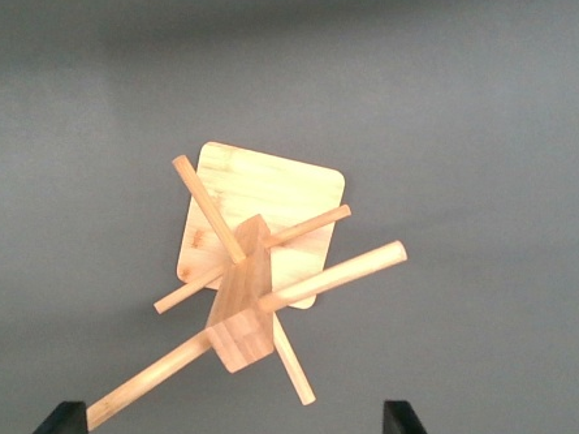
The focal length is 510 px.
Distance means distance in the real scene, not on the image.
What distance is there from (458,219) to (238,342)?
16.68 inches

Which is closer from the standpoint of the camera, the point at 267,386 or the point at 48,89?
the point at 48,89

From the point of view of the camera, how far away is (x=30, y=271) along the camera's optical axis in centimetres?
56.6

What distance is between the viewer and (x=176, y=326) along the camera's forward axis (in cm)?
58.1

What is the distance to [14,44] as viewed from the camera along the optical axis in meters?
0.537

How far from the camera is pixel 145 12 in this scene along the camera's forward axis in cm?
54.0

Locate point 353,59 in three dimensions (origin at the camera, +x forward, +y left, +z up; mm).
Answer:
(555, -68, 169)

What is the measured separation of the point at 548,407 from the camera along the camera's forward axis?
0.614 m

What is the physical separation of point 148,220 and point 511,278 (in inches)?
16.63

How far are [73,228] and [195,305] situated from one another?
16.6 cm

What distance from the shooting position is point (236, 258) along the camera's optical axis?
33.1cm

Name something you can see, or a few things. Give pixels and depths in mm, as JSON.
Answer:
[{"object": "wooden rack", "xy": [255, 279], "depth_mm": 273}]

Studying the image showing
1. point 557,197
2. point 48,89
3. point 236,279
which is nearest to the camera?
point 236,279

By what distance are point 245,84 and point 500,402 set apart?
479 mm

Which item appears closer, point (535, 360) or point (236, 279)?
point (236, 279)

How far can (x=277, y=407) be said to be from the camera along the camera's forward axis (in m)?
0.599

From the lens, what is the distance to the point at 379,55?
1.824ft

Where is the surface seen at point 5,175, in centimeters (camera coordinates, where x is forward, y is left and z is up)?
(55.2, 32.2, 4.7)
